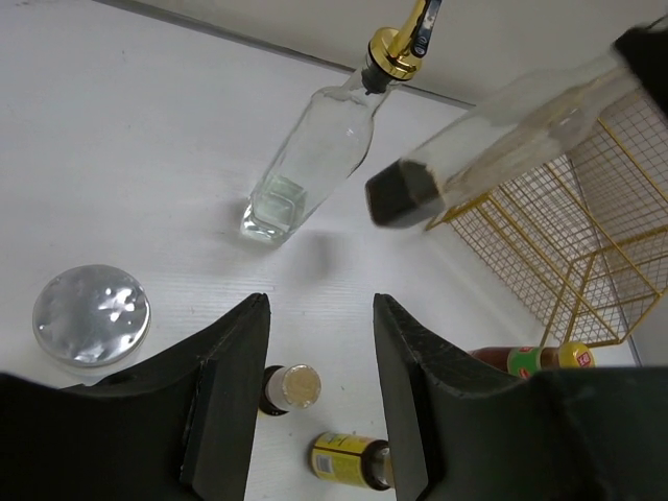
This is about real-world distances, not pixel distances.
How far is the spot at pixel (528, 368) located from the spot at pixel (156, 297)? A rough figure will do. 35 cm
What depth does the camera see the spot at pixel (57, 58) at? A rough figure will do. 41 cm
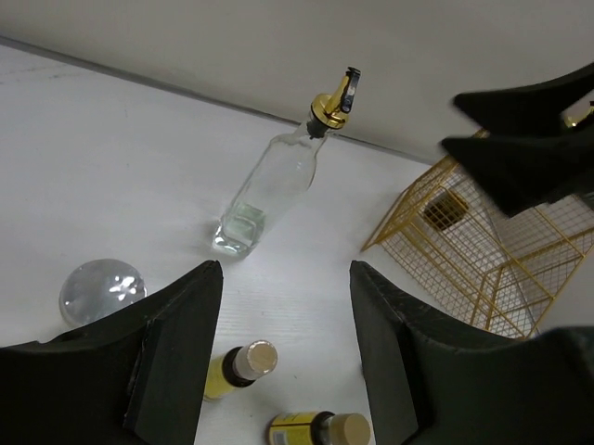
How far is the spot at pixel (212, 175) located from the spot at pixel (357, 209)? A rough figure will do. 27 cm
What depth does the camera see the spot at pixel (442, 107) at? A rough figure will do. 75 cm
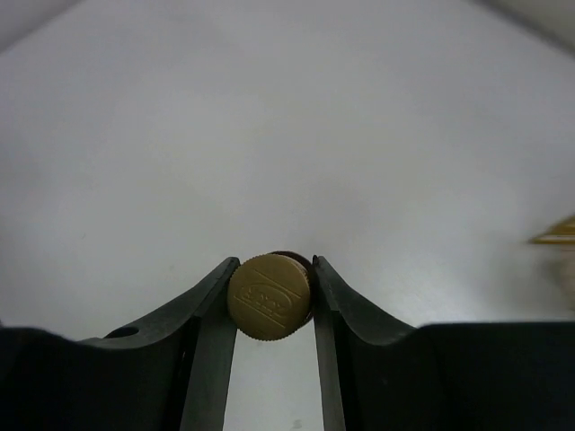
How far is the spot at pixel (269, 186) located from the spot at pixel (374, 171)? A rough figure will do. 12 cm
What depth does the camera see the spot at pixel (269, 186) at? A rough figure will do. 39 cm
